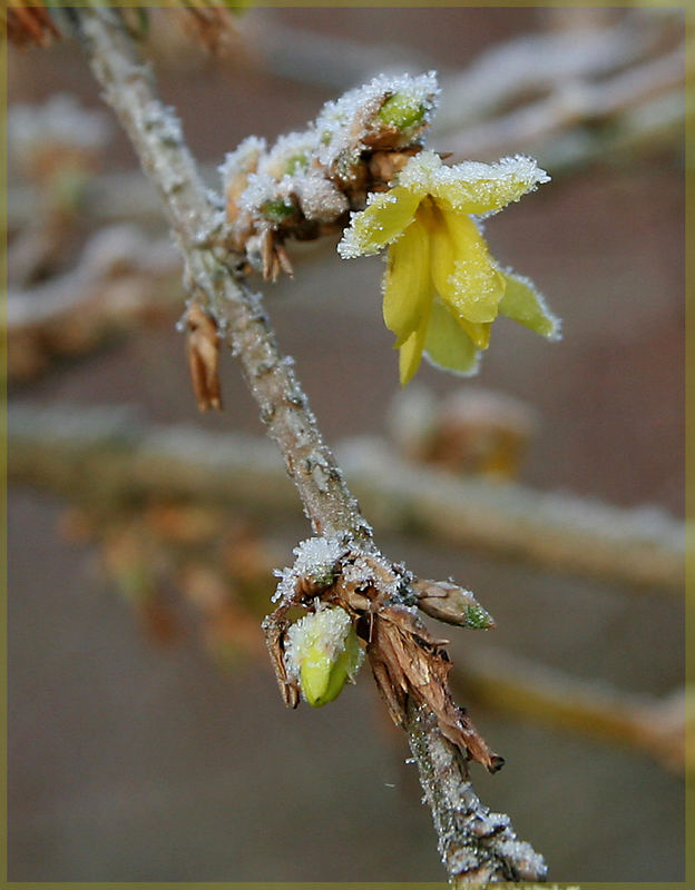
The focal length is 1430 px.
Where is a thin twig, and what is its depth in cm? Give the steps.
Position in the image: (246, 329)
Endpoints: (93, 9), (507, 870)
Size in the image = √((507 - 93)² + (870 - 9)²) = 955 px
True size ≈ 9.7 cm
Distance from the camera = focal length · true size / size in the image = 1430 · 9.7 / 955 = 14.5 cm
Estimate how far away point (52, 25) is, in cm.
17.5
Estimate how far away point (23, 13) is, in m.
0.173
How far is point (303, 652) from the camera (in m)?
0.128
